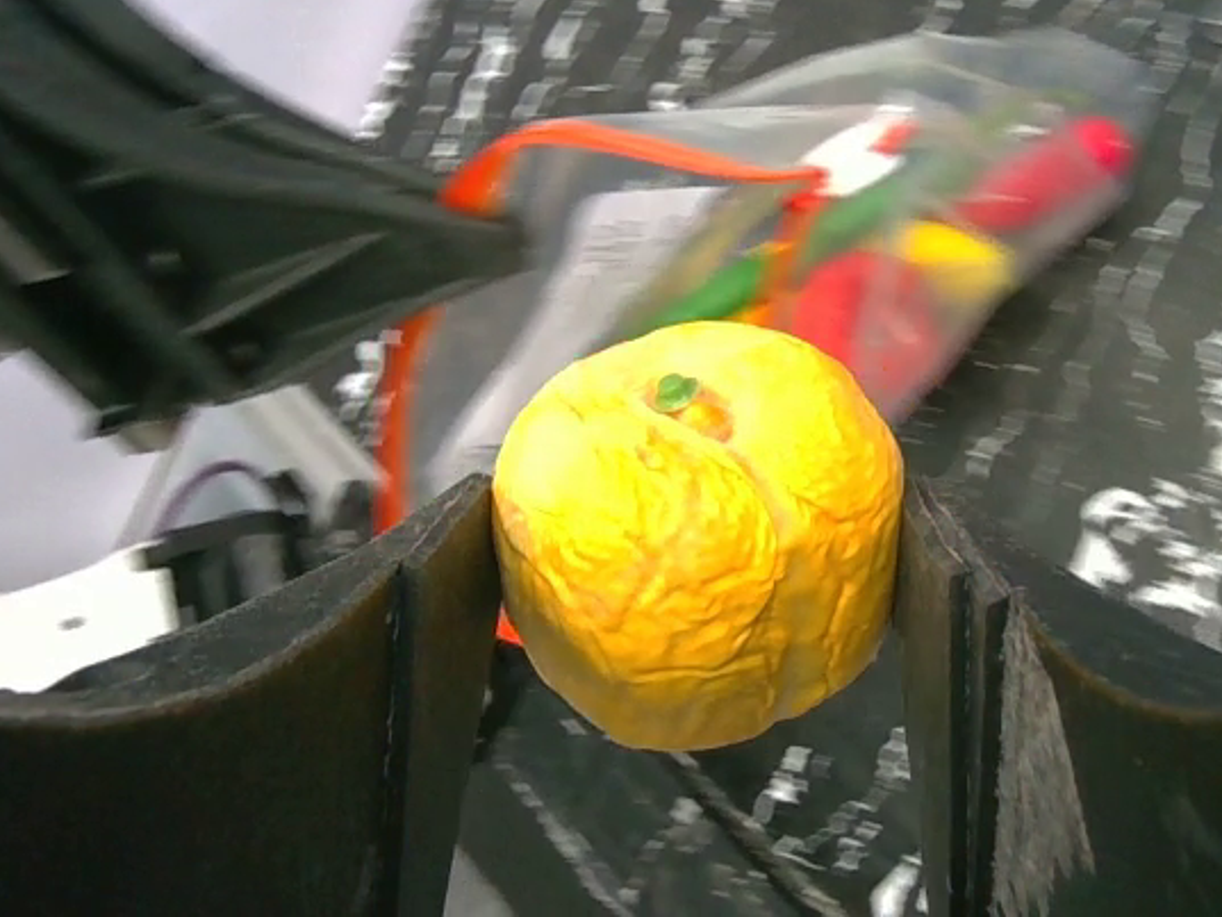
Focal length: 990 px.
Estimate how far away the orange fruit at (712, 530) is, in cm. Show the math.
Actual size: about 5.5 cm
Opposite edges: (507, 604), (901, 463)
Size in pixels = sqrt((901 - 507)^2 + (604 - 463)^2) = 418 px
Distance from the camera = focal length * actual size / size in pixels = 990 * 5.5 / 418 = 13.0 cm
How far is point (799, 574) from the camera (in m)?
0.121
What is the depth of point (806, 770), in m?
0.433
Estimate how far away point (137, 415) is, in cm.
22.5
